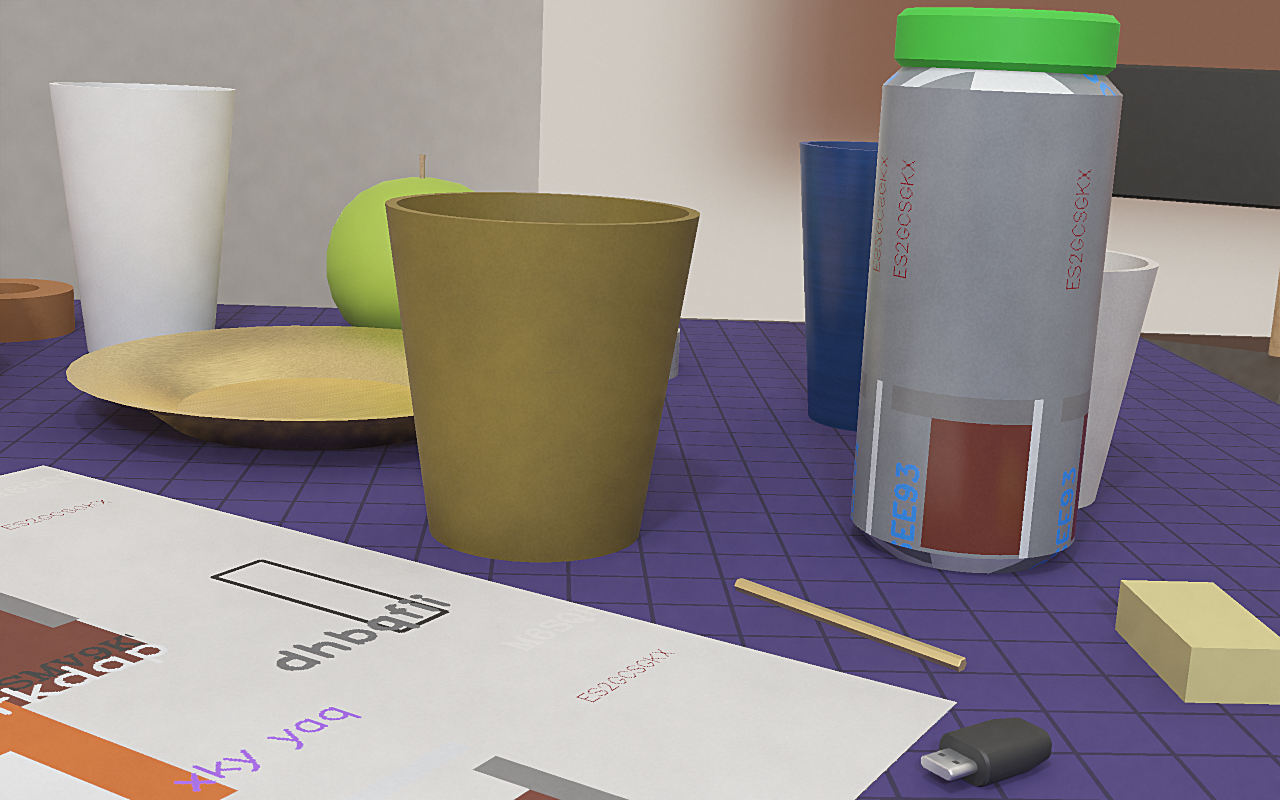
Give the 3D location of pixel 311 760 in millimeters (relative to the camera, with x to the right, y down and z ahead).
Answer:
(-62, 68, 288)

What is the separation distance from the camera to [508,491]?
399 millimetres

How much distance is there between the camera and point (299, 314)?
0.76m

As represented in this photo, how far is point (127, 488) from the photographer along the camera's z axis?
1.494 ft

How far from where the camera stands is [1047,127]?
0.38m

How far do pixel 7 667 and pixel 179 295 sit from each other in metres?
0.33

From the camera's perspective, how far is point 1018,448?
0.40 m

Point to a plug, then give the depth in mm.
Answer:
(989,751), 287 mm

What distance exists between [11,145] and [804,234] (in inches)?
129.21

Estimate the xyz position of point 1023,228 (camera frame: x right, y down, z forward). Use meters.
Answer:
(0.097, -0.043, 0.386)

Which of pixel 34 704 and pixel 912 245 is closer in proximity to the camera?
pixel 34 704

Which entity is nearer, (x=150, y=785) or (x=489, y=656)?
(x=150, y=785)

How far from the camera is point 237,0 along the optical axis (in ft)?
13.26

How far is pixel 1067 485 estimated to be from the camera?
1.347 ft

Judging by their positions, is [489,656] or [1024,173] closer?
[489,656]

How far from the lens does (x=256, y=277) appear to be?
4.26 m

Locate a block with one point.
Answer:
(1200, 641)

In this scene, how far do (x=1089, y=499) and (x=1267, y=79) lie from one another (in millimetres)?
1825

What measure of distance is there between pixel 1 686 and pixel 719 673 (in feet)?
0.49
